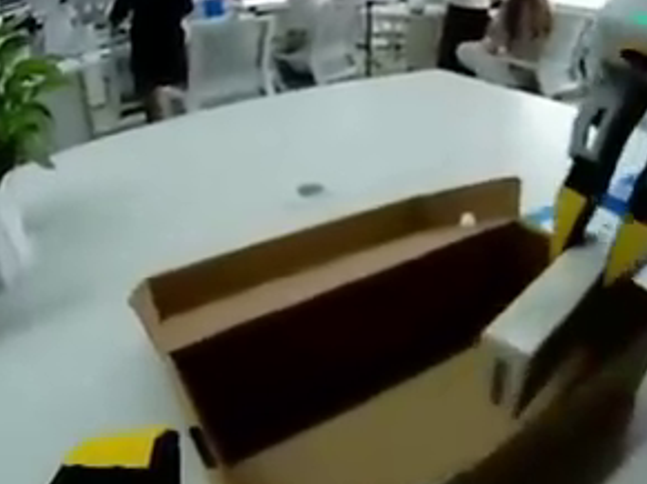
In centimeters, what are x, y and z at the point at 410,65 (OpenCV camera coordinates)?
(78.4, -170.2, 425.3)

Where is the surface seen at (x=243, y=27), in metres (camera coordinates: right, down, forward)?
(-0.447, -1.044, 2.161)

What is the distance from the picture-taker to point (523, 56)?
7.799ft

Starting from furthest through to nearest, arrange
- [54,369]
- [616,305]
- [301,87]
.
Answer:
[301,87] > [54,369] > [616,305]

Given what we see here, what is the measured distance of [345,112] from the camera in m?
0.988

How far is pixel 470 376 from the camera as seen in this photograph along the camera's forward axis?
34.2 cm

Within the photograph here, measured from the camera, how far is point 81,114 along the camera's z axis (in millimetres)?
2795

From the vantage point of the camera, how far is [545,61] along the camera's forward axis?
2.308 m

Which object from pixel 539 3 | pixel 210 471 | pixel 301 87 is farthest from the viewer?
pixel 301 87

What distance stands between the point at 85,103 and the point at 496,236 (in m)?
3.297

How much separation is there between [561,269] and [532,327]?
5.3 centimetres

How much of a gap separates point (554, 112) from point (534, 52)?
1751 millimetres

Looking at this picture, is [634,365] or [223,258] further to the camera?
[223,258]

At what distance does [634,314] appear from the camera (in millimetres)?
271

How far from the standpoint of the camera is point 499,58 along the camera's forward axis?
2.466 meters

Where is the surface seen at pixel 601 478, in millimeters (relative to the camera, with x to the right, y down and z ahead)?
(172, 162, 242)

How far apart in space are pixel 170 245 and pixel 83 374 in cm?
21.9

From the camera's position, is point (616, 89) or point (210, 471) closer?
point (210, 471)

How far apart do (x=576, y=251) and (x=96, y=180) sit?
0.795 meters

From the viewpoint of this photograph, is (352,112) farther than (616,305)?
Yes

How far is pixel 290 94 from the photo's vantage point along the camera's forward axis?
116.4 centimetres

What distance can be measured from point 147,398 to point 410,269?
0.242 meters

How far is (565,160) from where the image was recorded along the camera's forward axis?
0.680 metres
